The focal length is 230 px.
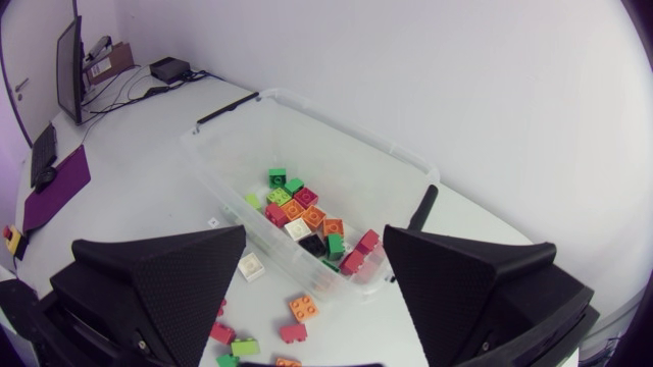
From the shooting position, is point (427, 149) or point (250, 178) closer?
point (250, 178)

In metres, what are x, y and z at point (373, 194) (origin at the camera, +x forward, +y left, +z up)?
(0.328, -0.082, -0.032)

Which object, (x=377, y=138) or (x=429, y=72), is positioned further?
(x=429, y=72)

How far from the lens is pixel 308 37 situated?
49.4cm

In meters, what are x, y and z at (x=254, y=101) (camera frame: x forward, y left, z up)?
(0.327, 0.093, 0.105)

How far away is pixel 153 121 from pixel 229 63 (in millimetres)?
329

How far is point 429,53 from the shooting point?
14.41 inches

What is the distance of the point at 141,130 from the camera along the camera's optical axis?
1.753 ft

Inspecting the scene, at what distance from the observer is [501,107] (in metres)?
0.329

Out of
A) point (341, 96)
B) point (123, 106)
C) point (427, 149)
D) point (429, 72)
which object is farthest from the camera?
point (123, 106)

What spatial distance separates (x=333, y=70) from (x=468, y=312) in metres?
0.547

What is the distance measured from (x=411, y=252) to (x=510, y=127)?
0.445m

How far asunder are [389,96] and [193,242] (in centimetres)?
49.0

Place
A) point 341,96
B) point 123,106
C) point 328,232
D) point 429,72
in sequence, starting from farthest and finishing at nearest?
point 123,106, point 341,96, point 429,72, point 328,232

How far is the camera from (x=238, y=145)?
34.2 centimetres

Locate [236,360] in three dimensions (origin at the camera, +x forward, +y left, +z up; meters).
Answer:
(0.205, 0.101, -0.236)

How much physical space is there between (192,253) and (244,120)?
296 mm

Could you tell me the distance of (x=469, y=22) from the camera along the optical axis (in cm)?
27.9

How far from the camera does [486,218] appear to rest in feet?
1.379

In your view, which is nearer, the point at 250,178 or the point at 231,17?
the point at 250,178

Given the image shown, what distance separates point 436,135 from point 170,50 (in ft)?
4.056

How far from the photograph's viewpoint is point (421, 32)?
34.8cm

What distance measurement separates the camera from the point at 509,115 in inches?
12.78
